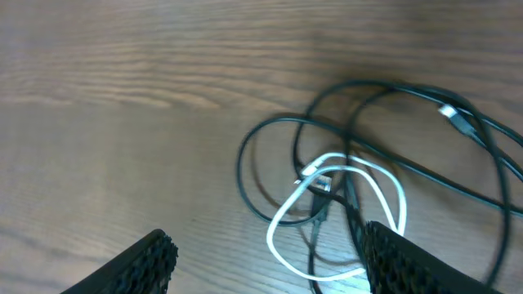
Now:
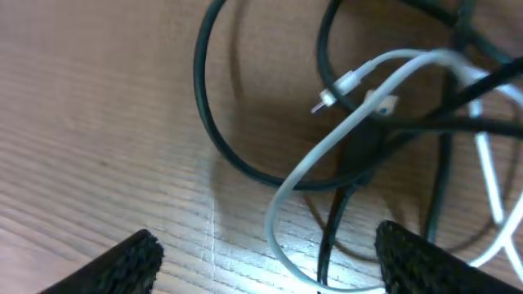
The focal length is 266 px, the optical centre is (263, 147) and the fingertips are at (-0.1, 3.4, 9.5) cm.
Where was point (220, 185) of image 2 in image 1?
[253, 227]
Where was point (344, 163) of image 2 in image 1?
[313, 212]
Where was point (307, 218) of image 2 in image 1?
[300, 241]
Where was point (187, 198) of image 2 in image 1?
[237, 235]
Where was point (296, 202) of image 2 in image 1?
[293, 233]
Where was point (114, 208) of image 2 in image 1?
[200, 244]
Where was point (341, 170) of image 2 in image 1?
[312, 214]
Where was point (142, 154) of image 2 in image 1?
[213, 214]
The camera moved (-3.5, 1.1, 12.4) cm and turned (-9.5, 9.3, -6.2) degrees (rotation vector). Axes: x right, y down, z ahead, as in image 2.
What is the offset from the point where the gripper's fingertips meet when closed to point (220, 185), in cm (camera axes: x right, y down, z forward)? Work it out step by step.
Match in image 1: (253, 227)
Lens distortion: small
With the camera's turn undone = (253, 227) rotated by (9.5, -9.3, 6.2) degrees = (204, 178)
Parallax in x = 204 − 220 = -16 px
Pixels from centre = 204 − 263 = -59 px
Depth = (focal length × move right − pixels from centre × move ahead) ÷ parallax = (266 × (-3.5) − (-59) × 12.4) ÷ (-16) = (-931 − (-731.6)) ÷ (-16) = -199.4 ÷ (-16) = 12.5 cm
Right of the camera = (x − centre x) × depth ÷ focal length = (220 − 263) × 12.5 ÷ 266 = -2.0 cm
Down from the camera = (y − centre y) × depth ÷ focal length = (185 − 147) × 12.5 ÷ 266 = 1.8 cm
Offset = (right, down, depth) − fingertips = (-2.0, 1.8, 12.5) − (-0.1, 3.4, 9.5) = (-1.9, -1.6, 3.0) cm
Between the fingers? no
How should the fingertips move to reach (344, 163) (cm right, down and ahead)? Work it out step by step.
Match in image 1: (313, 212)
Lens distortion: small
With the camera's turn undone = (313, 212) rotated by (9.5, -9.3, 6.2) degrees = (264, 169)
Parallax in x = 264 − 344 = -80 px
Pixels from centre = 264 − 263 = 1 px
Depth = (focal length × move right − pixels from centre × move ahead) ÷ parallax = (266 × (-3.5) − 1 × 12.4) ÷ (-80) = (-931 − 12.4) ÷ (-80) = -943.4 ÷ (-80) = 11.8 cm
Right of the camera = (x − centre x) × depth ÷ focal length = (344 − 263) × 11.8 ÷ 266 = 3.6 cm
Down from the camera = (y − centre y) × depth ÷ focal length = (163 − 147) × 11.8 ÷ 266 = 0.7 cm
Offset = (right, down, depth) − fingertips = (3.6, 0.7, 11.8) − (-0.1, 3.4, 9.5) = (3.7, -2.7, 2.3) cm
Between the fingers? no
